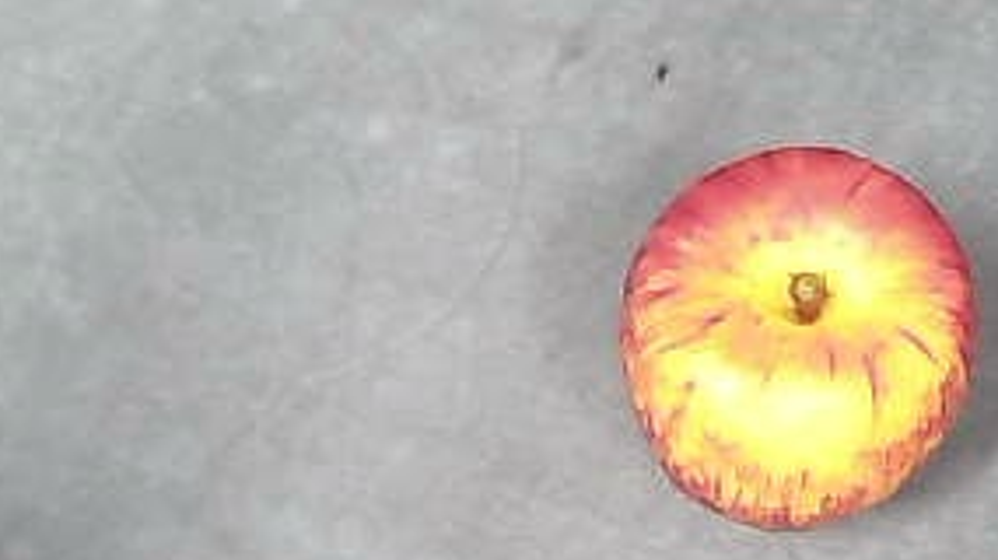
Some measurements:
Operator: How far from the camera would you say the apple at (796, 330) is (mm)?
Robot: 298mm
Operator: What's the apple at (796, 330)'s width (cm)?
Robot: 6.7cm
